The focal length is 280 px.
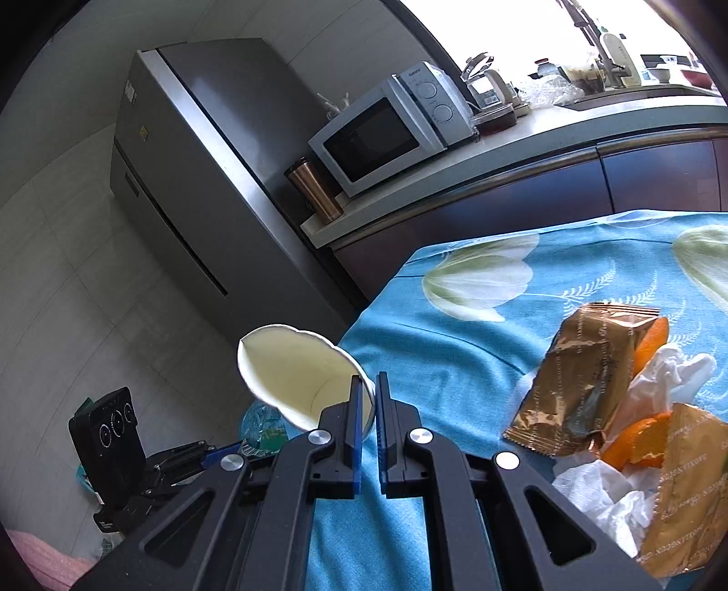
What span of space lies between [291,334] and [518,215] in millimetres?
530

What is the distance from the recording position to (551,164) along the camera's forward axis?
376mm

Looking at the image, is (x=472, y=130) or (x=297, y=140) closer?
(x=472, y=130)

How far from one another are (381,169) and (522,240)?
0.57 metres

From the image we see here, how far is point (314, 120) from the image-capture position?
0.89m

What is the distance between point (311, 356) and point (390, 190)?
1.911 feet

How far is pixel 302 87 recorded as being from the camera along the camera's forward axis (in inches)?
34.11

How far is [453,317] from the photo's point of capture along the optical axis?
0.902 ft

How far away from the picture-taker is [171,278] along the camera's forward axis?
1236mm

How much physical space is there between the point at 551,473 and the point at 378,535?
0.12 metres

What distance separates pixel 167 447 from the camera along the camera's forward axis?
106.2 cm

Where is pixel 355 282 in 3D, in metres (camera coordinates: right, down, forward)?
(-0.031, -0.098, 0.832)

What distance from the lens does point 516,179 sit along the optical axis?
43.3 cm

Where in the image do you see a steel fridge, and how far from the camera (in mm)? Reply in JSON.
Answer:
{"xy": [191, 191], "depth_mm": 699}

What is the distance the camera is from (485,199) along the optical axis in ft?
1.62

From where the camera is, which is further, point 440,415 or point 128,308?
point 128,308

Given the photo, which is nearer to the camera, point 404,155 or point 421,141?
point 421,141

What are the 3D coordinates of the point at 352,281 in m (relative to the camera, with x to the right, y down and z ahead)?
(-0.041, -0.107, 0.878)
